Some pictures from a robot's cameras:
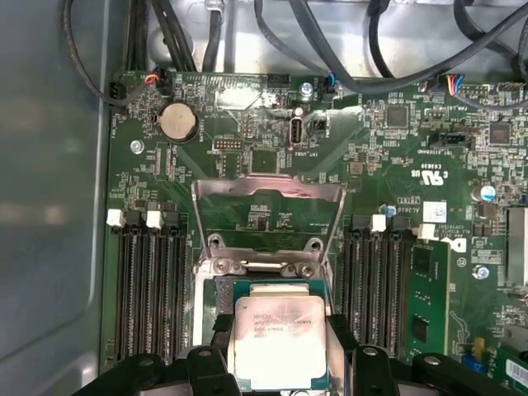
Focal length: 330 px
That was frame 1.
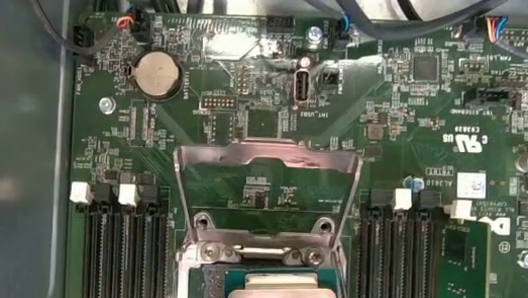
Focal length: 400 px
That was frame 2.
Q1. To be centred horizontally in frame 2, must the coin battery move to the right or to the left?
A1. Right

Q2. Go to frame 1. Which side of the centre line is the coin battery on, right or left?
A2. Left

